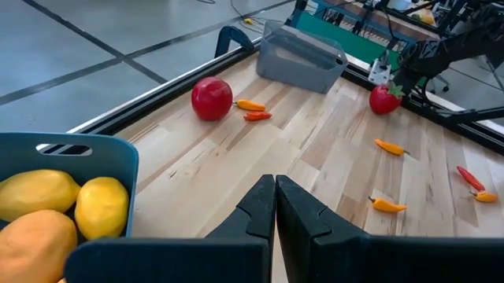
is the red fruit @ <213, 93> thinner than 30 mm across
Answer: No.
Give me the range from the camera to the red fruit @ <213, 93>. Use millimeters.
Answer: Approximately 400 mm.
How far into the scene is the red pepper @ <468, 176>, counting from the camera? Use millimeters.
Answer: Approximately 486 mm.
